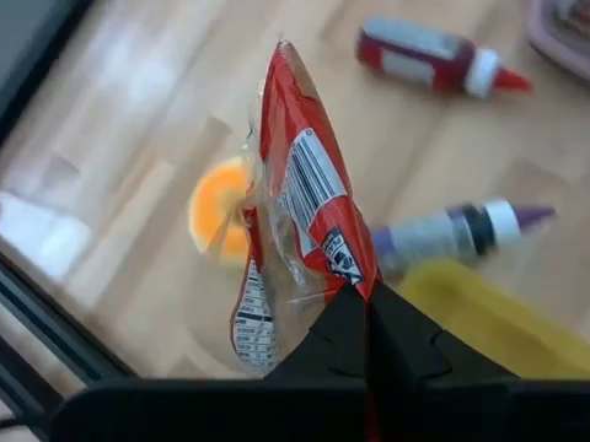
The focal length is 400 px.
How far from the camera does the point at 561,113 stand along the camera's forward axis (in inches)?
9.86

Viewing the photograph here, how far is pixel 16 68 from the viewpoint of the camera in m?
0.392

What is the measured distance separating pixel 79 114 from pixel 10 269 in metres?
0.149

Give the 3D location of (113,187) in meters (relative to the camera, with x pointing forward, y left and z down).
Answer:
(0.352, 0.154, -0.029)

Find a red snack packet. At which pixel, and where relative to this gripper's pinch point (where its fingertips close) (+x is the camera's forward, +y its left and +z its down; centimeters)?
[301,209], offset (0.5, 1.7, -2.3)

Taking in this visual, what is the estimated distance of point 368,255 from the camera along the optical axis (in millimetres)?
99

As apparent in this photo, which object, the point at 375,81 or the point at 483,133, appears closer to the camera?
the point at 483,133

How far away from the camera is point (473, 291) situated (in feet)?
0.813

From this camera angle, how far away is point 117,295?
330 millimetres

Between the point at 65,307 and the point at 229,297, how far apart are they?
5.83 inches

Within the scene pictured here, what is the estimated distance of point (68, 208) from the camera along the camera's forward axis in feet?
1.189

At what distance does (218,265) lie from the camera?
0.308 m

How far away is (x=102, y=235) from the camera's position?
0.346 metres

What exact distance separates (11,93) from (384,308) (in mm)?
440

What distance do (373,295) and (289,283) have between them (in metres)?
0.038

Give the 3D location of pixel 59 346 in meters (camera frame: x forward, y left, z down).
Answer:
(0.320, 0.181, 0.097)

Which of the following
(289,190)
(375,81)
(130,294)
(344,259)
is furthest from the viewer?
(130,294)

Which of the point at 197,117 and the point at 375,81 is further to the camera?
the point at 197,117
